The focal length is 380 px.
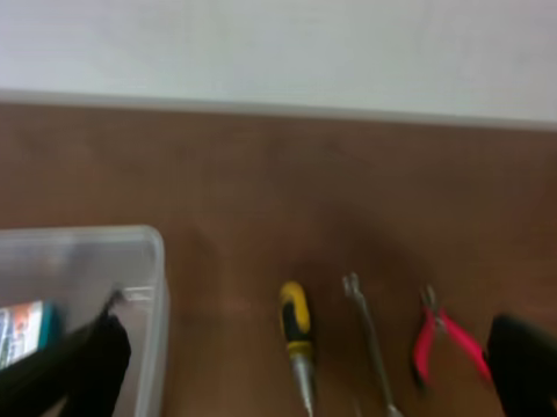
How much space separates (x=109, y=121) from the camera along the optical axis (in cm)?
57.3

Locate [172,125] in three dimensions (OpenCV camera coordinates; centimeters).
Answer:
(-15.7, -12.4, 57.3)

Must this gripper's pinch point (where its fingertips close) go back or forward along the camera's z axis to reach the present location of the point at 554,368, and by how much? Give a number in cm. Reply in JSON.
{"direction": "back", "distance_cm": 2.7}

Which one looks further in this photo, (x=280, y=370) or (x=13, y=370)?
(x=280, y=370)

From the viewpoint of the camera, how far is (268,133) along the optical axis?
0.57m

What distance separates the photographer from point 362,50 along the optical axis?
1.736 feet

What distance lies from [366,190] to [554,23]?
34.7cm

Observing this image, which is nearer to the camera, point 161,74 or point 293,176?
point 293,176

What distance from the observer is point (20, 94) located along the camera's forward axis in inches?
23.72

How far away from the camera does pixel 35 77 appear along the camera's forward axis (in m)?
0.58

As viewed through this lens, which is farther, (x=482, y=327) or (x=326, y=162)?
(x=326, y=162)

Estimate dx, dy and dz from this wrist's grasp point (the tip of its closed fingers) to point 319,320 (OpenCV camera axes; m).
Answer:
(0.037, 0.083, 0.298)

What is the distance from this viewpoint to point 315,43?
20.64 inches

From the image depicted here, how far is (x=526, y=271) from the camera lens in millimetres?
439

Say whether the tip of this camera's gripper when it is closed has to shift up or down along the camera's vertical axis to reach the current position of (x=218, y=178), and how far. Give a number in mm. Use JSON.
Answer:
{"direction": "up", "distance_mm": 74}

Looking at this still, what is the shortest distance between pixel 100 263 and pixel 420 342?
316 millimetres

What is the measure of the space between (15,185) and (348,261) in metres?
0.42

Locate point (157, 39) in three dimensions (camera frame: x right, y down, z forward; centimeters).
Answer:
(-16.6, -23.3, 52.8)

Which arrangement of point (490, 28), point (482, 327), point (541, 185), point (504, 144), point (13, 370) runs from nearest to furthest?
point (13, 370)
point (482, 327)
point (490, 28)
point (541, 185)
point (504, 144)

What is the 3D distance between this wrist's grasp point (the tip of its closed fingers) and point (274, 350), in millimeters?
297

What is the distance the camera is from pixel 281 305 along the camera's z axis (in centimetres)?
38.0

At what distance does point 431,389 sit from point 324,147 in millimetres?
345

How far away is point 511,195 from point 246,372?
433 mm

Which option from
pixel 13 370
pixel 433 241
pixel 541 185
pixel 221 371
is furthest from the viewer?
pixel 541 185

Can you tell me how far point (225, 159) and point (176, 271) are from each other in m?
0.18

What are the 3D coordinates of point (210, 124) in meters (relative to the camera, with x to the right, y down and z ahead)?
(-0.102, -0.128, 0.579)

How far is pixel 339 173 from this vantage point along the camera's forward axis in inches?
20.82
